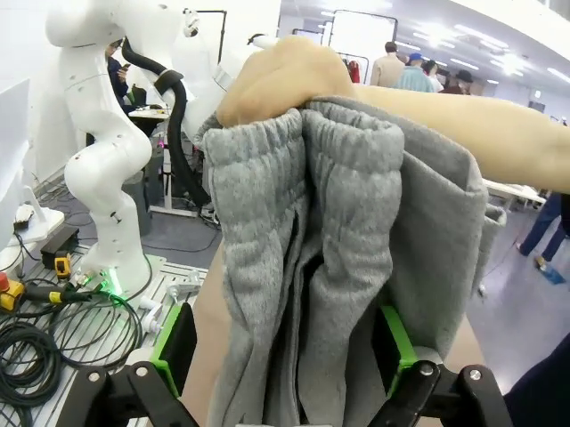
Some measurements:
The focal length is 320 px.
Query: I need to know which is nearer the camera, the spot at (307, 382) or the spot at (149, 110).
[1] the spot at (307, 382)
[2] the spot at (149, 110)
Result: 1
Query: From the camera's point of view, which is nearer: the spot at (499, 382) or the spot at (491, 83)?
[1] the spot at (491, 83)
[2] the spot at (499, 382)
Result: 2
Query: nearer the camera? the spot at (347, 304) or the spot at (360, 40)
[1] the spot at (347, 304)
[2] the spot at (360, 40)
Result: 1
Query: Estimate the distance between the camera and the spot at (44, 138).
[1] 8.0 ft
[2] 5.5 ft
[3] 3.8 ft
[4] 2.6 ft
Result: 1
